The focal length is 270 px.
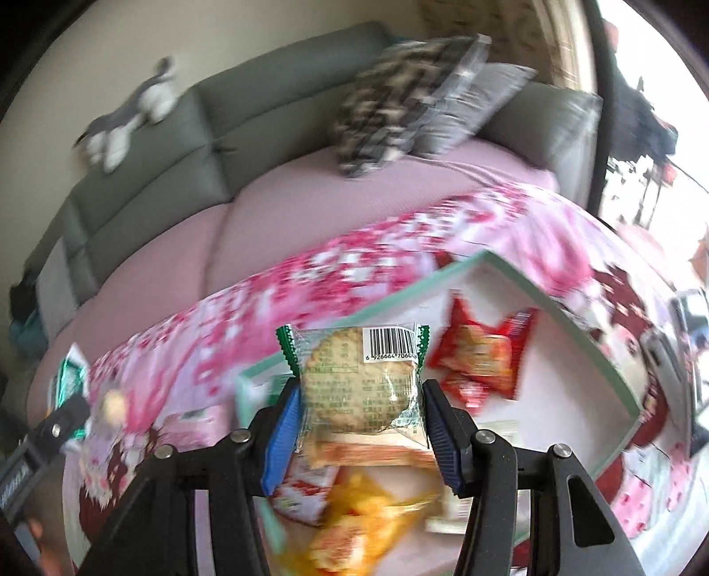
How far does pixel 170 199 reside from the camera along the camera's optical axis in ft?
2.46

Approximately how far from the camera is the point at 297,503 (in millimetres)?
160

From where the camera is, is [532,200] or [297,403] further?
[532,200]

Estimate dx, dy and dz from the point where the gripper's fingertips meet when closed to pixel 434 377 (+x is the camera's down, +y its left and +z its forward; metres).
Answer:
(0.019, -0.063, 0.092)

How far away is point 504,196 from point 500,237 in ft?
0.36

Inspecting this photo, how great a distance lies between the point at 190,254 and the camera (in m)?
0.59

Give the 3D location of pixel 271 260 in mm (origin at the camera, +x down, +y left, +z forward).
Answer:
(-85, 143, 420)

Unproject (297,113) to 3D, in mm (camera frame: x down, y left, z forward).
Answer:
(-671, 210, 720)

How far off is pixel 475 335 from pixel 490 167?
44.6cm

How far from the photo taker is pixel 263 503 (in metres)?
0.16

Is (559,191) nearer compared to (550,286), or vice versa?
(550,286)

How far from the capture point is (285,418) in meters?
0.09

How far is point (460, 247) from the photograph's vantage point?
0.32m

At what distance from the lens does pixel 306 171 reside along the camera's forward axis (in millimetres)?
606

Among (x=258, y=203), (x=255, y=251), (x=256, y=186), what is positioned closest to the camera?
(x=255, y=251)

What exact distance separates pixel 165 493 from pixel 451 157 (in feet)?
2.00

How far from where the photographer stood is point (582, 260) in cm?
24.9

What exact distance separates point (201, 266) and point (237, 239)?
13.8 centimetres

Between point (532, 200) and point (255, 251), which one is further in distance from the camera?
point (255, 251)

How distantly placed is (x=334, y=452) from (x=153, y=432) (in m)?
0.28

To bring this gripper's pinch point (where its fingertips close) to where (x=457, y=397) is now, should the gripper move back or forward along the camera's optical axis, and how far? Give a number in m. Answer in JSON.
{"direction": "forward", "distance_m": 0.068}

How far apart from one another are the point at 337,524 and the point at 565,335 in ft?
0.78

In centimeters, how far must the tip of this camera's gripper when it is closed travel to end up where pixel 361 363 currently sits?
1.8

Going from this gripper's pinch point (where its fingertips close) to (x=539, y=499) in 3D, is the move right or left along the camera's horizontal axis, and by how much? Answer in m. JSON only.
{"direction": "right", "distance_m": 0.053}

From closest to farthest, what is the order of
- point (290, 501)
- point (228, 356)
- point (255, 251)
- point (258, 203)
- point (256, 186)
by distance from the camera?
point (290, 501) → point (228, 356) → point (255, 251) → point (258, 203) → point (256, 186)

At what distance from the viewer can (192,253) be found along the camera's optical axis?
0.59 metres

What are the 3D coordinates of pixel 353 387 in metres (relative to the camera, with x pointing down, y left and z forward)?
(0.032, 0.003, 0.113)
